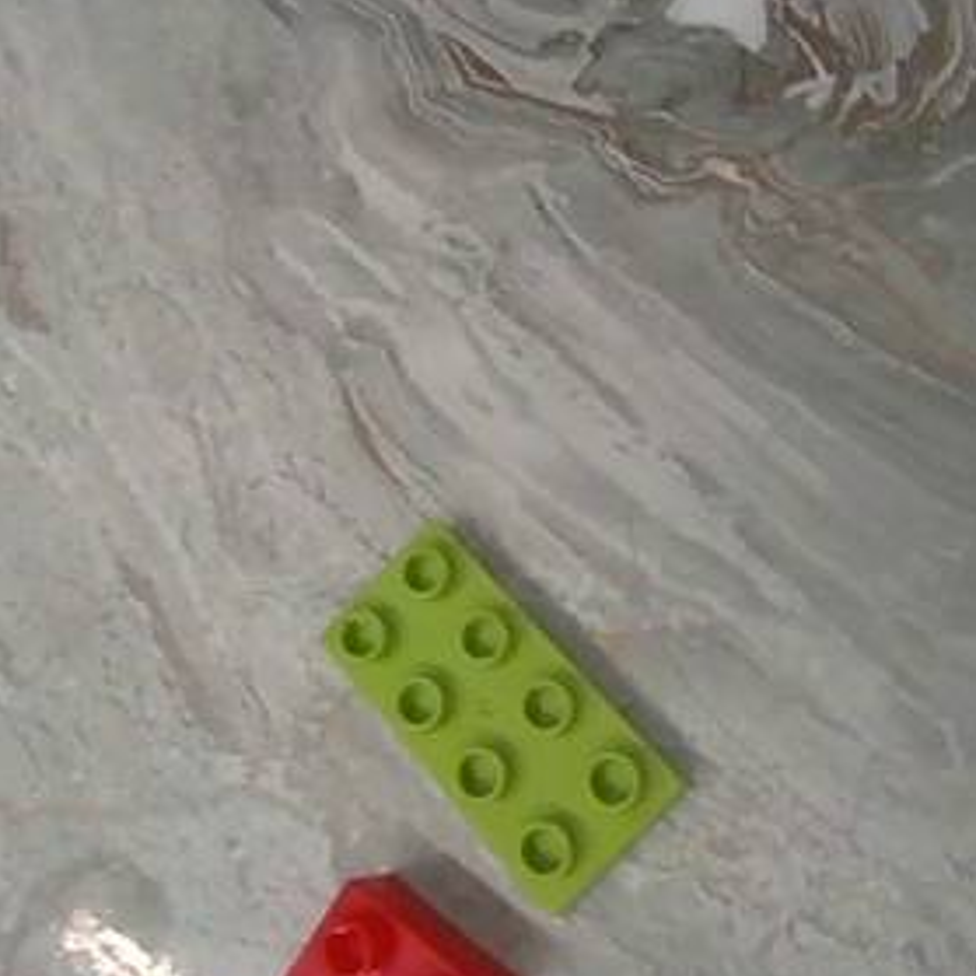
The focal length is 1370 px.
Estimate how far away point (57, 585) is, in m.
0.29
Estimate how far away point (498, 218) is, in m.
0.28
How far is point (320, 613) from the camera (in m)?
0.26
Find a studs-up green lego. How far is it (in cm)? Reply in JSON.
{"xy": [557, 781], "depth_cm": 22.8}
